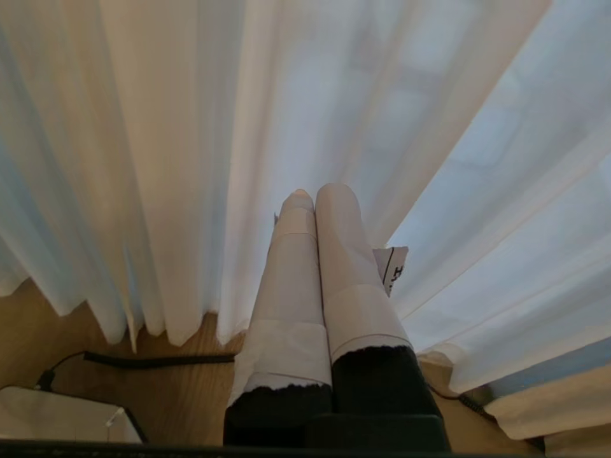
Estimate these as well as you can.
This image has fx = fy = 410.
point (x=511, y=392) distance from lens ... 112.7 cm.
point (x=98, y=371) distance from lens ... 98.1 cm.
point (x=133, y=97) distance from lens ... 43.2 cm.
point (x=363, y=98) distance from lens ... 47.6 cm.
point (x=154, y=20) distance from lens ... 37.3 cm.
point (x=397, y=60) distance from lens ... 43.4 cm.
